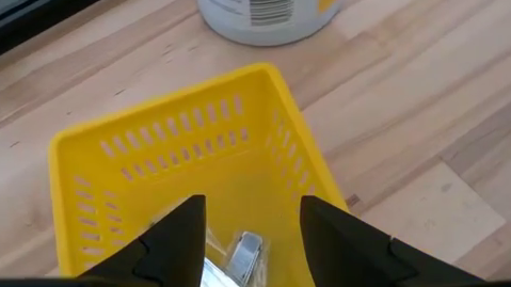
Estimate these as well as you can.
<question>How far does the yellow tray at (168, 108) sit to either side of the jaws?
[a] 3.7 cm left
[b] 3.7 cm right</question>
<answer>a</answer>
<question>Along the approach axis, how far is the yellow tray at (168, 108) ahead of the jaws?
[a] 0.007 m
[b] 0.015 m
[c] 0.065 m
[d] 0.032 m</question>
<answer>c</answer>
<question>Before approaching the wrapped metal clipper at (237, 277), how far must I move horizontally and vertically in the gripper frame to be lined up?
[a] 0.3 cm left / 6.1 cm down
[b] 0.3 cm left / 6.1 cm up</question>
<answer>a</answer>
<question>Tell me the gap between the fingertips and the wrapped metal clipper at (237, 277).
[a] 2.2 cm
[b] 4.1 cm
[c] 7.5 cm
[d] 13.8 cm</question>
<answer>c</answer>
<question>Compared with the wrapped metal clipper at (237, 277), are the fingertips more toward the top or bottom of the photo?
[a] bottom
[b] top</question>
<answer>b</answer>
